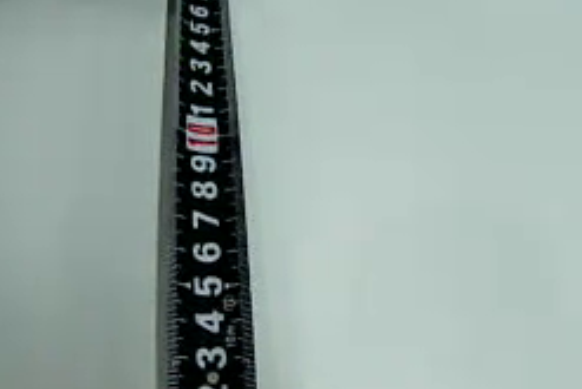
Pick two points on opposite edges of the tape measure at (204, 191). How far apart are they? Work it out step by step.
True size ≈ 2.3 cm
Opposite edges: (166, 192), (241, 191)
Size in the image = √((241 − 166)² + (192 − 191)²) = 75 px
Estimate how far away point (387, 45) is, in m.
0.187
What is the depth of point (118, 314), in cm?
14.6
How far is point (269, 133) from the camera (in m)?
0.171
